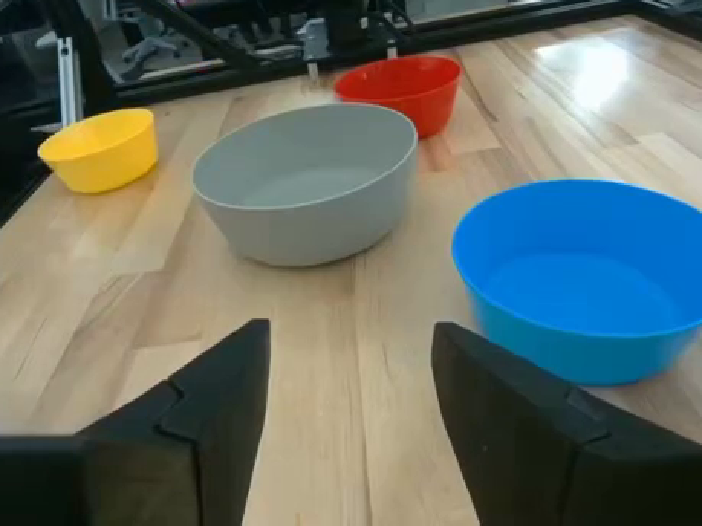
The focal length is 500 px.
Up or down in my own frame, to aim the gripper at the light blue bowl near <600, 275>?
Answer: down
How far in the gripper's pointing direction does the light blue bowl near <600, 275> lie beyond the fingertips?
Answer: 15.2 centimeters
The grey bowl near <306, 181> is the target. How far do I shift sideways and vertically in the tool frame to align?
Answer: 1.7 centimeters to the left, 3.3 centimeters down
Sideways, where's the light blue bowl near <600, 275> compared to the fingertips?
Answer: 14.6 centimeters to the right
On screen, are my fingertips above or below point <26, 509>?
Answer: above
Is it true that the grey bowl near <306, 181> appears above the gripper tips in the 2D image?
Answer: yes
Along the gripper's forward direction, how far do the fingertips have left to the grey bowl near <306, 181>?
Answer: 31.6 centimeters
